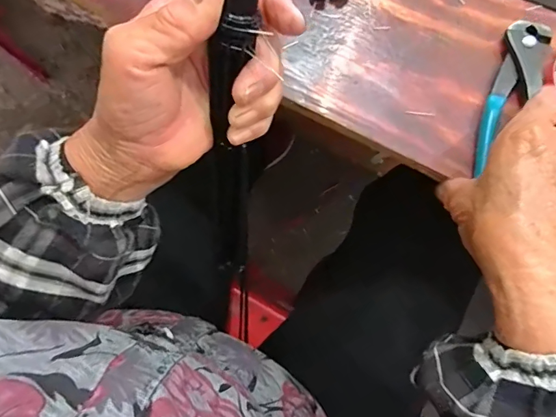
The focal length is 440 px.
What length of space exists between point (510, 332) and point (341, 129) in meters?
0.182

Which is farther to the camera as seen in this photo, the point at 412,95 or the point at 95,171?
the point at 412,95

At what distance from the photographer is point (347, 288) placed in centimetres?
45.6

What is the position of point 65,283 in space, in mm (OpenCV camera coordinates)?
(-128, 46, 285)

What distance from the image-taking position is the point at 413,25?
13.41 inches

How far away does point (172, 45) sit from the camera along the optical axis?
21.0 cm

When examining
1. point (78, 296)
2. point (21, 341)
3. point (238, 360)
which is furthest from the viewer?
point (238, 360)

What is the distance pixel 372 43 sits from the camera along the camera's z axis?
33.8 cm

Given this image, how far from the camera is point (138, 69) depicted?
213 mm

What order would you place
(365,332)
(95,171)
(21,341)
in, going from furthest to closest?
(365,332)
(95,171)
(21,341)

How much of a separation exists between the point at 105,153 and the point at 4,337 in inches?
4.06

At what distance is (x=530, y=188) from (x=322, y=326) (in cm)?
28.4

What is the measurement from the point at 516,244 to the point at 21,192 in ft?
0.871

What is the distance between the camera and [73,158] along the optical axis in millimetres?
259

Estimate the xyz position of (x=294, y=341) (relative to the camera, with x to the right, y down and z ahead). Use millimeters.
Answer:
(18, 140, 472)

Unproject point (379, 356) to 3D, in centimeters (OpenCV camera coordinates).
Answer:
(9.7, 14.0, 41.6)

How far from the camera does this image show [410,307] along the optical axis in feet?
1.344

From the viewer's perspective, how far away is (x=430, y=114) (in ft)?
1.052

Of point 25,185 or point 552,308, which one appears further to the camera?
point 25,185

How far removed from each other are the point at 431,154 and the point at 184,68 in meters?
0.180

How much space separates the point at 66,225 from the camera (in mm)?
263

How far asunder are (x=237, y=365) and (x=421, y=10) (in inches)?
12.87

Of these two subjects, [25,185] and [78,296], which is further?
[78,296]
